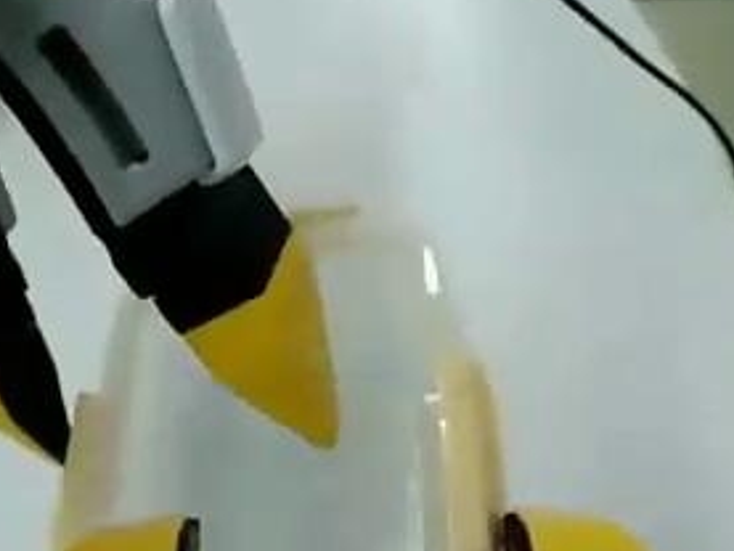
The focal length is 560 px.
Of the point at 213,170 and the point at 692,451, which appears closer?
the point at 213,170

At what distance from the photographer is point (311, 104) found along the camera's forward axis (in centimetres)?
33.2

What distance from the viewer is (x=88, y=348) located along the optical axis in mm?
263

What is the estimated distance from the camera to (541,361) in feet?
0.68

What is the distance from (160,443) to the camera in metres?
0.22

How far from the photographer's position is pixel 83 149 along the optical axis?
0.277 feet

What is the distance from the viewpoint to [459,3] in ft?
1.20

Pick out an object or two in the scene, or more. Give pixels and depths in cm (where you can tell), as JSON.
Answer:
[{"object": "white tabletop", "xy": [472, 46], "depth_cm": 33.0}, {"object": "clear plastic food container", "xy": [311, 549]}]

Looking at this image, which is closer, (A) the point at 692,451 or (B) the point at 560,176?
(A) the point at 692,451

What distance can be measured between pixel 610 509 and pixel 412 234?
147mm

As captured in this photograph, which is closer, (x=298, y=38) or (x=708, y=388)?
(x=708, y=388)

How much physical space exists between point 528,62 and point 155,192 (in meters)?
0.28

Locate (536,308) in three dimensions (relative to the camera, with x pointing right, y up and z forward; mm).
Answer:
(69, -14, 221)

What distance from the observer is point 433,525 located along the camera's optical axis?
18.3 cm

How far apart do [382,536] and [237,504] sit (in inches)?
2.31

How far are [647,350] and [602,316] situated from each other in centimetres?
2.4

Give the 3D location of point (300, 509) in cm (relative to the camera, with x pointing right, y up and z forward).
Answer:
(-2.4, -8.7, 19.6)

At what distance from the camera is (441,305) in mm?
232
